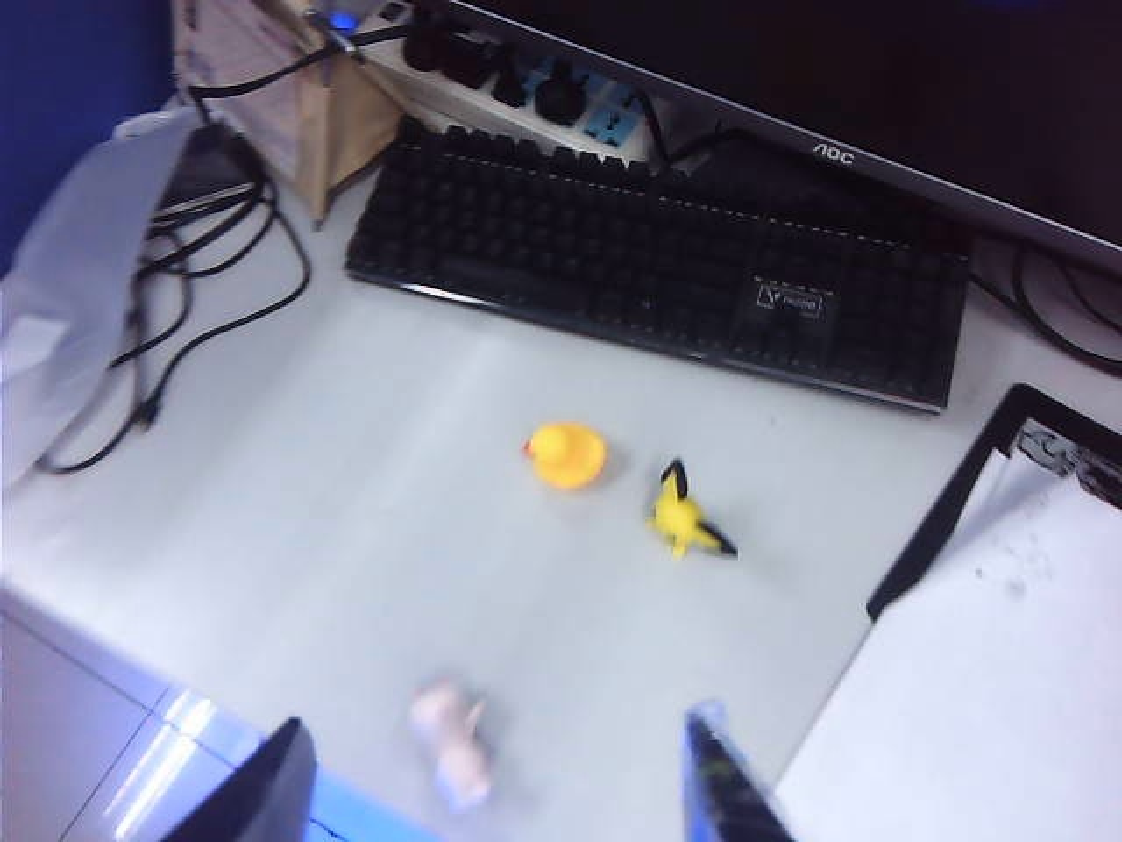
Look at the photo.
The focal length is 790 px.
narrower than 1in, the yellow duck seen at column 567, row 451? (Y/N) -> N.
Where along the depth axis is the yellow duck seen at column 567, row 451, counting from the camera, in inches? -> About 20.1in.
